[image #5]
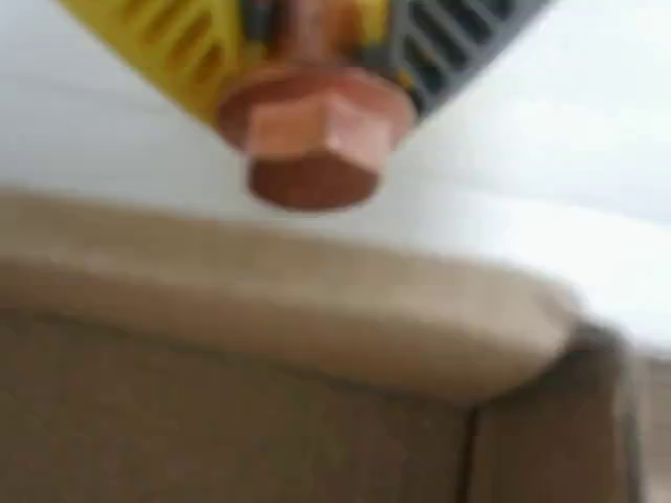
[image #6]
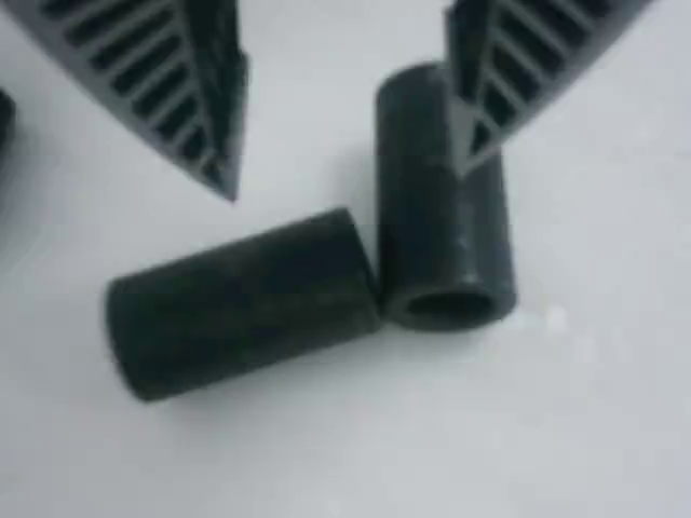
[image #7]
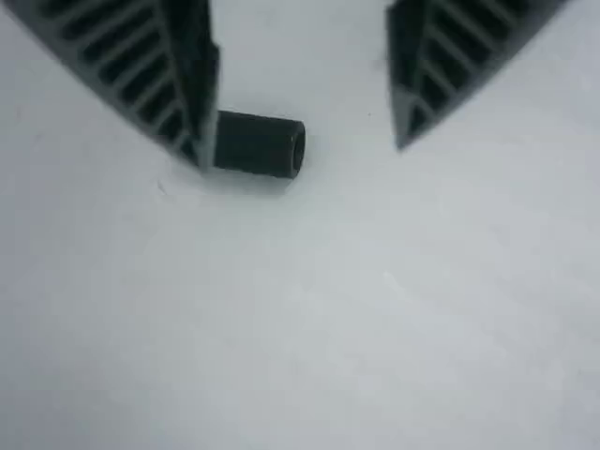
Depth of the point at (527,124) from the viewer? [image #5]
The point at (527,124) sits 127mm from the camera.
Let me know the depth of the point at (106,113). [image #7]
The point at (106,113) sits 237mm from the camera.
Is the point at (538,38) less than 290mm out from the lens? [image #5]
yep
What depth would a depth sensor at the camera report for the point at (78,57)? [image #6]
The estimated depth of the point at (78,57) from the camera is 60mm.
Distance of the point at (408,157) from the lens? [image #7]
Seen from the camera, the point at (408,157) lies at a depth of 237mm.
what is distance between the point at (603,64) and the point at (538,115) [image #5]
Measured point to point, the point at (603,64) and the point at (538,115) are 21mm apart.
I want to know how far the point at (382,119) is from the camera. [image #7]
The point at (382,119) has a depth from the camera of 233mm.
